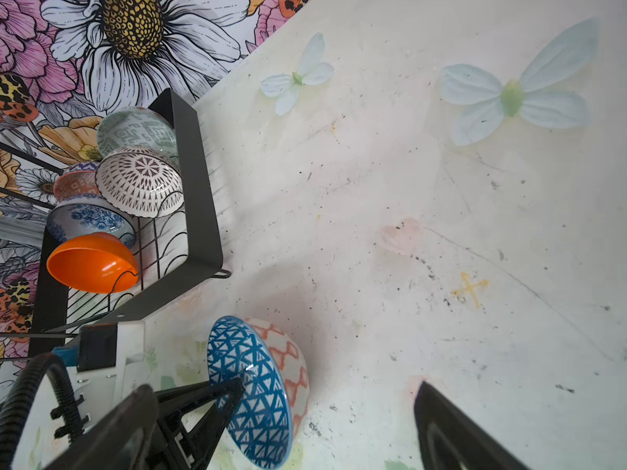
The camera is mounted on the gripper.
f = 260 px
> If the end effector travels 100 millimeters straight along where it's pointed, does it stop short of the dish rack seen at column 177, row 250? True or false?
True
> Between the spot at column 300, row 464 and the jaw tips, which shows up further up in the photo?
In the photo, the jaw tips appear further up.
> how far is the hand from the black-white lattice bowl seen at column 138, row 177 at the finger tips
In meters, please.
0.416 meters.
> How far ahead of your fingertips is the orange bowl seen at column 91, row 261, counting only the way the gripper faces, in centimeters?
Looks like 28.4 centimeters.
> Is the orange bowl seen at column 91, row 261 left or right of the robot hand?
Looks like left.
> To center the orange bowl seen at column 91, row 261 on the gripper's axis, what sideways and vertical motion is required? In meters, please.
Shift 0.297 meters left and 0.112 meters down.
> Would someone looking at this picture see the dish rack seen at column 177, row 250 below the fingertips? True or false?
False.
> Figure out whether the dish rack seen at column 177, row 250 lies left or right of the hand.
From what I can see, left.
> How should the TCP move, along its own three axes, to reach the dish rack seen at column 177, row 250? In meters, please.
Move 0.156 meters left, 0.086 meters down and 0.270 meters forward.
